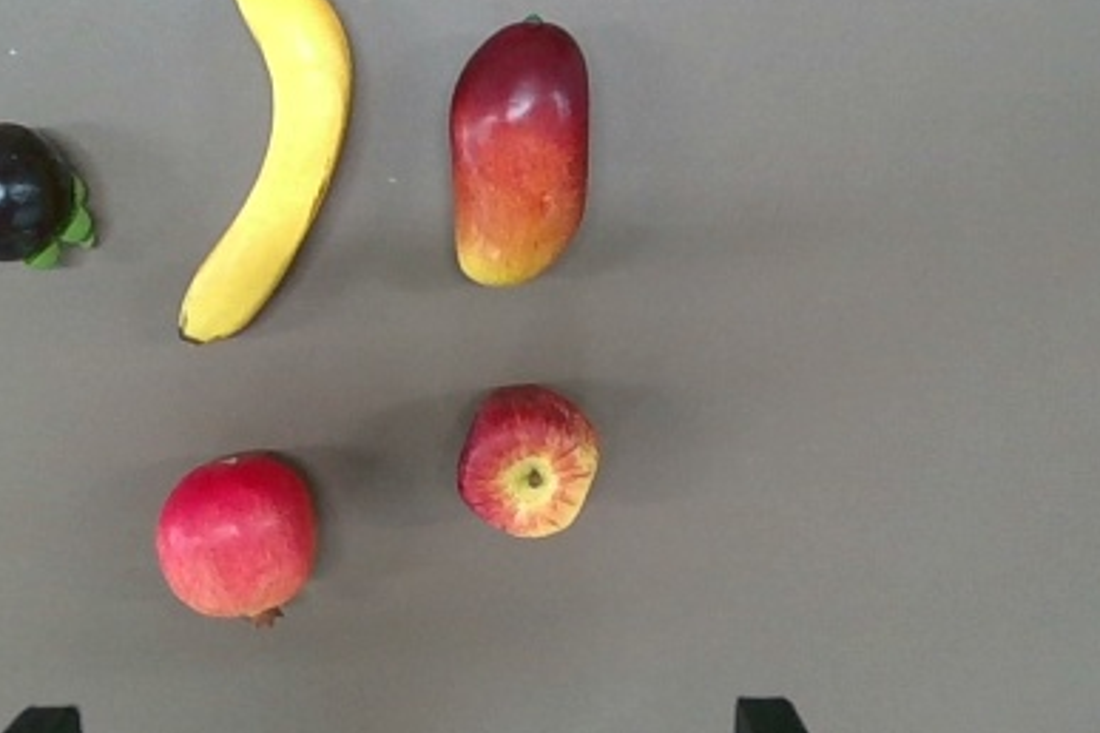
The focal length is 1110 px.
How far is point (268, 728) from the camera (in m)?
0.622
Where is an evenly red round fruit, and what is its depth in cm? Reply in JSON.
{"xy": [234, 538], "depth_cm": 51.7}
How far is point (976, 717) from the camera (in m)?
0.635
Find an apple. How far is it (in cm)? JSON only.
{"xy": [530, 441], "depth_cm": 51.7}
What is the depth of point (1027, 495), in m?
0.596
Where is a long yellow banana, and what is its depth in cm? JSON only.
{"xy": [291, 15], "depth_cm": 48.9}
